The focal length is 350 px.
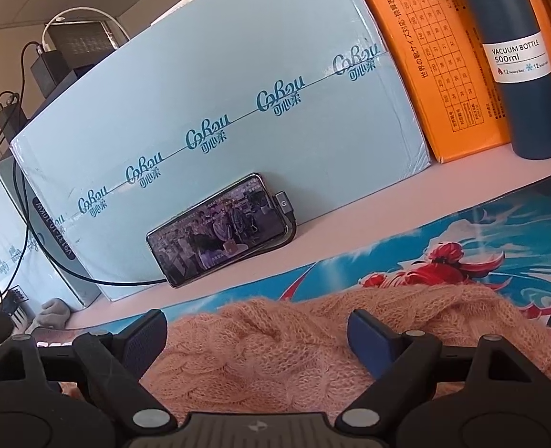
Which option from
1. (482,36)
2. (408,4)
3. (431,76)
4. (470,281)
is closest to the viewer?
(470,281)

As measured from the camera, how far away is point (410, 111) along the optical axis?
0.35 meters

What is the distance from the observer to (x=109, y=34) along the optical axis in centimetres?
357.7

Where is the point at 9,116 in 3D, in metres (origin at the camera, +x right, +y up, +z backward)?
(-0.420, 0.175, -0.431)

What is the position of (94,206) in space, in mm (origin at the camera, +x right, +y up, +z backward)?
(-227, 22, -407)

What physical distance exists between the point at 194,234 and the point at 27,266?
348 millimetres

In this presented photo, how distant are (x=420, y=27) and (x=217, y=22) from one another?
0.21 meters

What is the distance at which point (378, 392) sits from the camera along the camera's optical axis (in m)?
0.07

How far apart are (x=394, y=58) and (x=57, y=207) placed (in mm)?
450

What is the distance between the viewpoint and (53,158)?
38.3 cm

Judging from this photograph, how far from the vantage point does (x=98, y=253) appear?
43.5cm

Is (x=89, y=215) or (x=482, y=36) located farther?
(x=89, y=215)

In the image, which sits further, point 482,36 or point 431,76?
point 431,76

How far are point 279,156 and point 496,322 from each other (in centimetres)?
28.5

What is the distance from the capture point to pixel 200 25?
32.1cm

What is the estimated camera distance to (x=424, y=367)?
7.5cm

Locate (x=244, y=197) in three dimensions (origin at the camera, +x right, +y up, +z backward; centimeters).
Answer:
(-3.3, 2.9, -38.1)

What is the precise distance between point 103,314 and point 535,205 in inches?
20.37

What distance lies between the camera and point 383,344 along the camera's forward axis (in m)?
0.10

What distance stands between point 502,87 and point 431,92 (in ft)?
0.27

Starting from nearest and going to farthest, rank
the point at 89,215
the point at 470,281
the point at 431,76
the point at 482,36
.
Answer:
the point at 470,281 < the point at 482,36 < the point at 431,76 < the point at 89,215

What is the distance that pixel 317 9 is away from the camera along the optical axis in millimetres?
310

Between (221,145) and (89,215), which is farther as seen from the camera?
(89,215)
